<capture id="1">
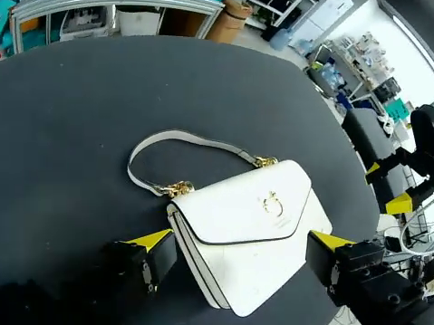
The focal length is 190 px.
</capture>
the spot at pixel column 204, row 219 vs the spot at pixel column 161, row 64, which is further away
the spot at pixel column 161, row 64
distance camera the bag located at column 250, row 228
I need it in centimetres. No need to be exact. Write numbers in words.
eighteen centimetres
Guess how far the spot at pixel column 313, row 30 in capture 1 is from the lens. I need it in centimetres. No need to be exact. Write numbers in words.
three hundred nine centimetres
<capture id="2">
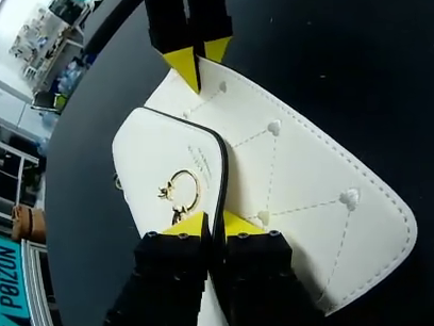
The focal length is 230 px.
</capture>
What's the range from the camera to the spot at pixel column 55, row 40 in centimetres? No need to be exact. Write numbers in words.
three hundred seventeen centimetres
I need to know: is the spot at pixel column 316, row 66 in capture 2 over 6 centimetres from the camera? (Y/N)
Y
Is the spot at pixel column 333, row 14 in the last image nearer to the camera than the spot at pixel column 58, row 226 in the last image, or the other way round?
the spot at pixel column 333, row 14 in the last image
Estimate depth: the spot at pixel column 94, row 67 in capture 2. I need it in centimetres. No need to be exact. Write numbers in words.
forty-nine centimetres
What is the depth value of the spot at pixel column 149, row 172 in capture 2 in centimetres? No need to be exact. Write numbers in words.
sixteen centimetres
